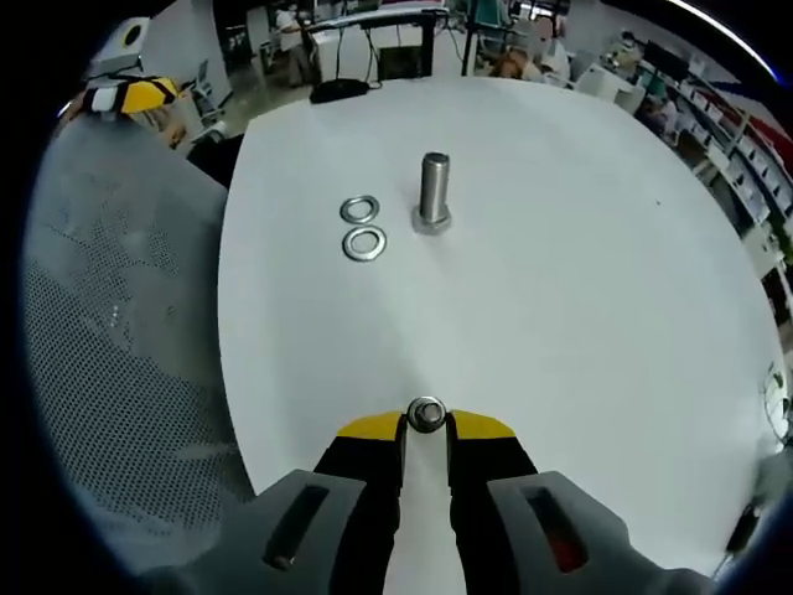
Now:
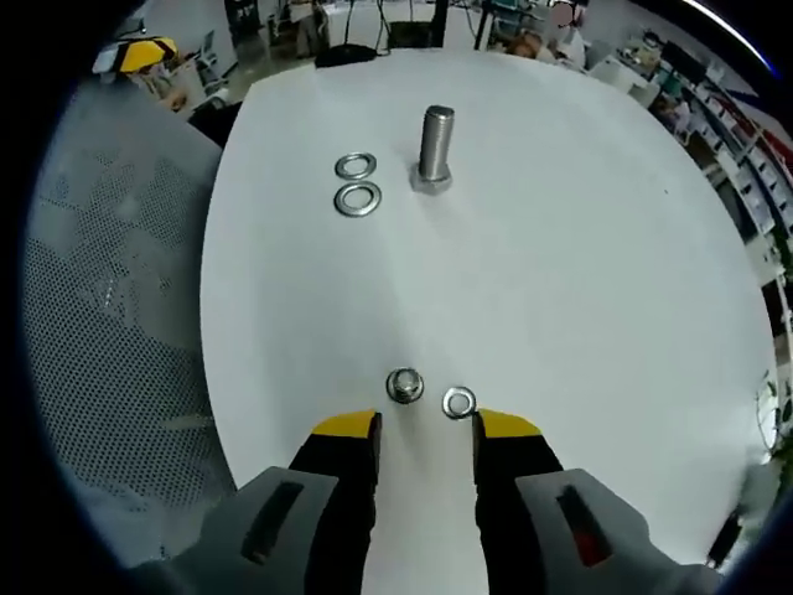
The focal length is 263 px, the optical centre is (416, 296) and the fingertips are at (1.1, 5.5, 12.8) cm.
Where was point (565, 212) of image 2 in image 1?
[561, 238]
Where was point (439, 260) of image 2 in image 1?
[444, 298]
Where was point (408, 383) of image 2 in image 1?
[433, 415]
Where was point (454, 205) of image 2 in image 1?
[455, 240]
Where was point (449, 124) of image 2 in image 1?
[445, 170]
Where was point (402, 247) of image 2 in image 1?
[409, 287]
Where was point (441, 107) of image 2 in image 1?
[437, 154]
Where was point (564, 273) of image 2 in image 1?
[562, 298]
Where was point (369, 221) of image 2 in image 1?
[377, 263]
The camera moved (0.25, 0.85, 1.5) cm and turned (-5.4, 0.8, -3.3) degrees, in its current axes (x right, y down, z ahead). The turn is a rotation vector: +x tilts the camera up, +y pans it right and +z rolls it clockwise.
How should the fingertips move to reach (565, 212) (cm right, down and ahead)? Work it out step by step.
In image 1: (561, 238)
Lens distortion: too large to triangulate
Depth by eye ≈ 19.5 cm
Right of the camera ≈ 13.0 cm
Down from the camera ≈ -7.3 cm
From the fingertips = (right, down, depth) - fingertips = (13.0, -7.3, 19.5) - (1.1, 5.5, 12.8) = (11.9, -12.8, 6.7) cm
Would the fingertips close on that exact spot? no
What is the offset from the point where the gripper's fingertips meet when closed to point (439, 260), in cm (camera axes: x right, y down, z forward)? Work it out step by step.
In image 1: (444, 298)
Lens distortion: small
Without the rotation = (444, 298) rotated by (5.4, -0.8, 3.3) degrees = (441, 275)
Parallax in y = 275 - 260 = 15 px
Pixels from centre = 275 - 296 = -21 px
Depth = (focal length × move down - pixels from centre × move ahead) / parallax = (263 × 0.85 - (-21) × 1.5) / 15 = (223.55 - (-31.5)) / 15 = 255.05 / 15 = 17.0 cm
Right of the camera = (x - centre x) × depth / focal length = (439 - 416) × 17.0 / 263 = 1.5 cm
Down from the camera = (y - centre y) × depth / focal length = (260 - 296) × 17.0 / 263 = -2.3 cm
From the fingertips = (right, down, depth) - fingertips = (1.5, -2.3, 17.0) - (1.1, 5.5, 12.8) = (0.4, -7.8, 4.2) cm
Would the fingertips close on that exact spot? no
